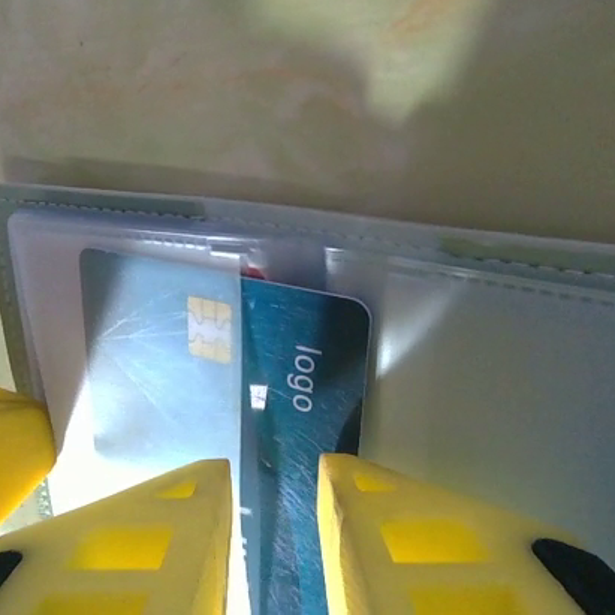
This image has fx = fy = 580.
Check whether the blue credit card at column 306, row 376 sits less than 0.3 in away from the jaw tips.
nope
